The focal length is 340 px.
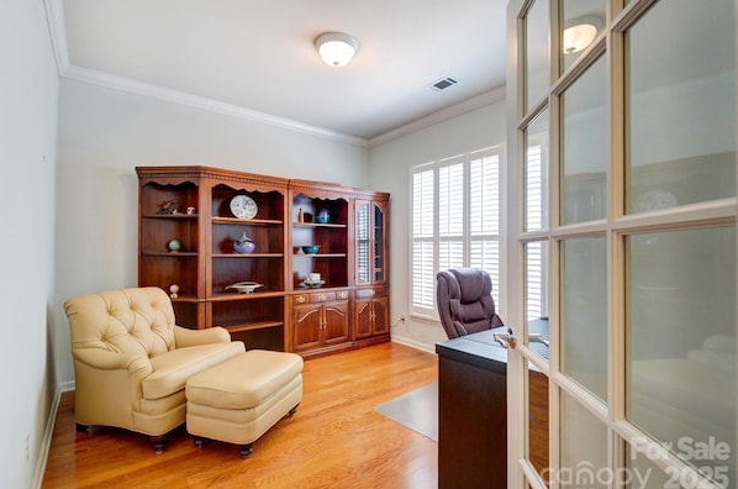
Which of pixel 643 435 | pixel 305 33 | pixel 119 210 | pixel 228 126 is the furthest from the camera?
pixel 228 126

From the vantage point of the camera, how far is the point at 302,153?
4.46 metres

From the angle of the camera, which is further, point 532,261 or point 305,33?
point 305,33

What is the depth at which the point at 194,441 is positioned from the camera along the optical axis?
7.30 feet

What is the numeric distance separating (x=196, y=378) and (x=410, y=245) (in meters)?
2.94

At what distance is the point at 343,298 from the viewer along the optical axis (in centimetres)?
423

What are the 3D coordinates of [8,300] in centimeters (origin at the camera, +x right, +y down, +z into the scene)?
(-138, 22, 128)

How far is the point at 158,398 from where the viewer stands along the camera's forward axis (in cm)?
212

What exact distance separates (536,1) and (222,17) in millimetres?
2126

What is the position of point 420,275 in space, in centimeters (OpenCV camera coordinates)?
(64, 40, 433)

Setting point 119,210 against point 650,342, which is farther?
point 119,210

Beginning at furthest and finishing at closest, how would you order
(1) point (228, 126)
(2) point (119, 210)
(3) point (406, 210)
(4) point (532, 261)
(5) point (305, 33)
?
(3) point (406, 210) > (1) point (228, 126) > (2) point (119, 210) > (5) point (305, 33) > (4) point (532, 261)

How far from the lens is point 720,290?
499 millimetres

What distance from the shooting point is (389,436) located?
7.61 feet

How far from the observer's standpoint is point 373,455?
83.0 inches

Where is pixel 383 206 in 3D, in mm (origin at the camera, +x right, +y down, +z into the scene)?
(189, -510, 4663)

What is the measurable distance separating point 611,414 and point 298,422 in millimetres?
2288

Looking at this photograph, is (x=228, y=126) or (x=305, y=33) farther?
(x=228, y=126)

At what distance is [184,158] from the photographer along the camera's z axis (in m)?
3.56

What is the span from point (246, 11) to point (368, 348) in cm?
361

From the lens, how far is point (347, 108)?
389cm

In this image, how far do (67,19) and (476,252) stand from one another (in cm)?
387

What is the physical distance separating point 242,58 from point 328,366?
3.04 metres
